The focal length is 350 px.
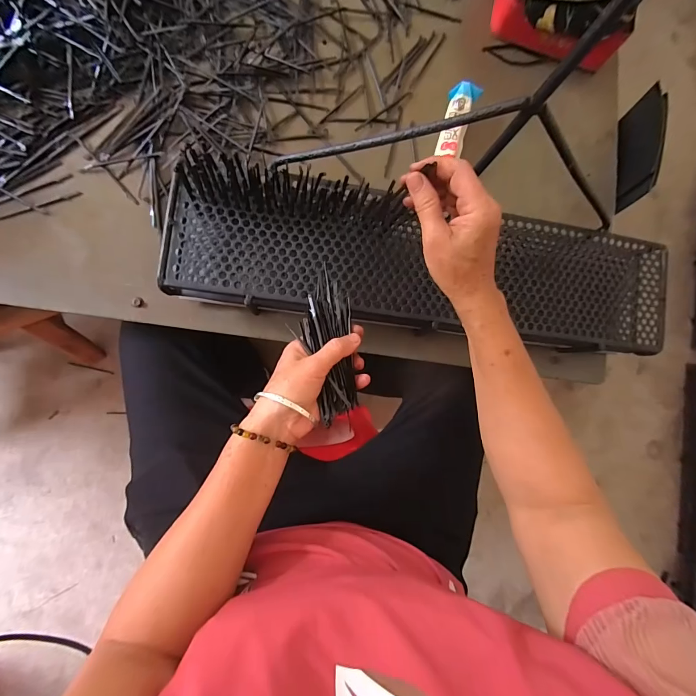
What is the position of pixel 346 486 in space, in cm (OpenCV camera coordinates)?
(-0.2, 21.7, 55.3)

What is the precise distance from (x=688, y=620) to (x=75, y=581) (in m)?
1.192

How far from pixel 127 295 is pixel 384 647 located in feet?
1.473

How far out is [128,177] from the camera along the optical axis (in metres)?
0.441

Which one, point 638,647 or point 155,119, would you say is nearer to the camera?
point 638,647

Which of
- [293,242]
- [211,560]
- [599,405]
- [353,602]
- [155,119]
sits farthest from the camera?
[599,405]

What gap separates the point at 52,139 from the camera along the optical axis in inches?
16.98

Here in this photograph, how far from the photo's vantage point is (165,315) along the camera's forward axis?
44.4 centimetres

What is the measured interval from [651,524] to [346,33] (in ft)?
5.297

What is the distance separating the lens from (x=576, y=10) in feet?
1.513

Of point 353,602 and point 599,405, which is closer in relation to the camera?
point 353,602

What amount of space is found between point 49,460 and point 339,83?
1.069 m

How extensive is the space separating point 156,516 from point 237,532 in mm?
176

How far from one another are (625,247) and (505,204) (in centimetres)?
19.1

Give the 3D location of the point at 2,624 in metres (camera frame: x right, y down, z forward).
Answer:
(-0.847, 0.679, 0.875)

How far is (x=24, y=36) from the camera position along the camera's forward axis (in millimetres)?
404

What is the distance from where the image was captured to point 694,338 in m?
1.290

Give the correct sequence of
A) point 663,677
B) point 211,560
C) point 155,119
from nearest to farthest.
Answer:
point 663,677
point 211,560
point 155,119

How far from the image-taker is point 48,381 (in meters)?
0.914

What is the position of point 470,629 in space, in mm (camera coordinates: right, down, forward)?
(82, 187, 236)

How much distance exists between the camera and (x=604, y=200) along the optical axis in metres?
0.539

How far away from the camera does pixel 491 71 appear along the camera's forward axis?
53.0 centimetres

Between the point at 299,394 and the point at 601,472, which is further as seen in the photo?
the point at 601,472
